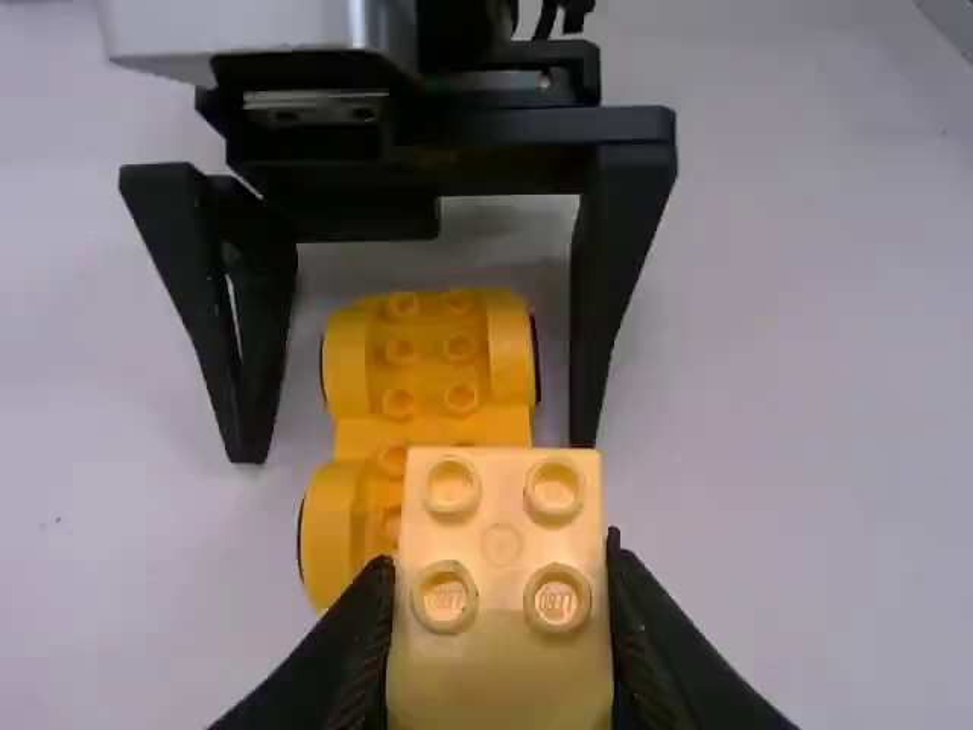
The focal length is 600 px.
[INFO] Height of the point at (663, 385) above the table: 0.000 m
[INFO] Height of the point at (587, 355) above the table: 0.037 m
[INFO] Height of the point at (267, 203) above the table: 0.041 m
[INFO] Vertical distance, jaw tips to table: 0.061 m
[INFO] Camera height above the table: 0.160 m
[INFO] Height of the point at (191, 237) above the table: 0.059 m
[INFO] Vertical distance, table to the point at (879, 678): 0.000 m
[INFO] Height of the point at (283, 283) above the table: 0.017 m
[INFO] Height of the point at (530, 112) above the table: 0.076 m
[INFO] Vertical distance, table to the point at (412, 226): 0.026 m
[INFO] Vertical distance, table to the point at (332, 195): 0.042 m
